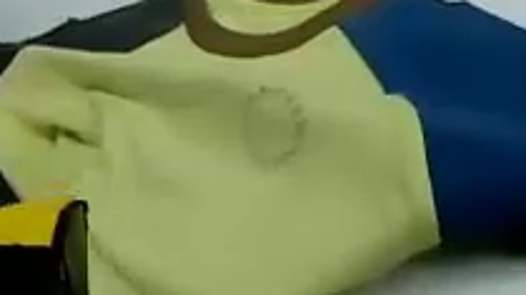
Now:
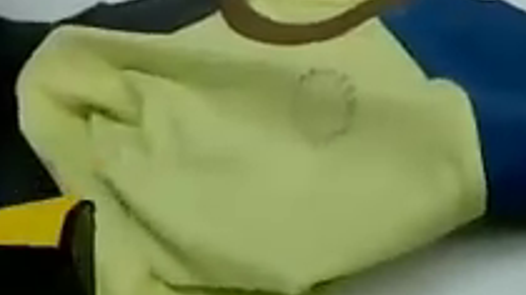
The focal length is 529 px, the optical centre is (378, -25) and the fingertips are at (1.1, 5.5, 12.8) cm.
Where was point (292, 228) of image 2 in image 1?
[244, 256]
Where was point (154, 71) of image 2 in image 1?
[114, 90]
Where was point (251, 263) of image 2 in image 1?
[202, 294]
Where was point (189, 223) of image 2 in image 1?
[144, 250]
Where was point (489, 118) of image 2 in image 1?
[440, 138]
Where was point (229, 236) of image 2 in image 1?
[181, 264]
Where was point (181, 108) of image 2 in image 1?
[140, 129]
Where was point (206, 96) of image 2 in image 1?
[165, 116]
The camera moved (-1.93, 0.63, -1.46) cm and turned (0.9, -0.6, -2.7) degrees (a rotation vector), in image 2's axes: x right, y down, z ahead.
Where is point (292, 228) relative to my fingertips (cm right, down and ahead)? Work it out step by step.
Same point in image 1: (244, 256)
Lens distortion: too large to triangulate
Depth by eye ≈ 16.8 cm
Right of the camera ≈ -3.0 cm
Down from the camera ≈ 8.8 cm
Offset = (right, down, depth) - fingertips = (-3.0, 8.8, 16.8) - (1.1, 5.5, 12.8) = (-4.1, 3.3, 4.0) cm
Between the fingers? no
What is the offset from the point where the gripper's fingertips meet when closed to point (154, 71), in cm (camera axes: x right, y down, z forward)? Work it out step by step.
Same point in image 1: (114, 90)
Lens distortion: too large to triangulate
Depth by eye ≈ 27.5 cm
Right of the camera ≈ -12.6 cm
Down from the camera ≈ 5.4 cm
Offset = (right, down, depth) - fingertips = (-12.6, 5.4, 27.5) - (1.1, 5.5, 12.8) = (-13.7, -0.1, 14.7) cm
Between the fingers? no
